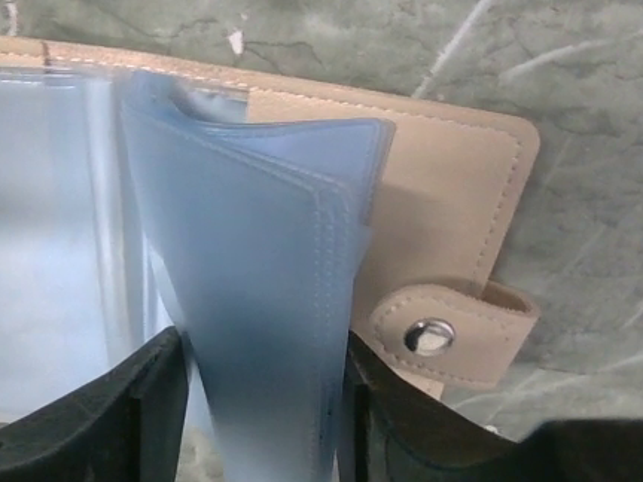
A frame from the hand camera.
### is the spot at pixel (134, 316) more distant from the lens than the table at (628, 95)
yes

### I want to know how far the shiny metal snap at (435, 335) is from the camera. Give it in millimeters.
Around 149 mm.

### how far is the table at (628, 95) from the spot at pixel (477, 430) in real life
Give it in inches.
My estimate is 3.1 in.

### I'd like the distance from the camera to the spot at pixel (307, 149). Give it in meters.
The depth is 0.122 m.

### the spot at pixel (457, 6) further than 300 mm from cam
no

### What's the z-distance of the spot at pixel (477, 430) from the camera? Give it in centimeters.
8.3 cm from the camera.

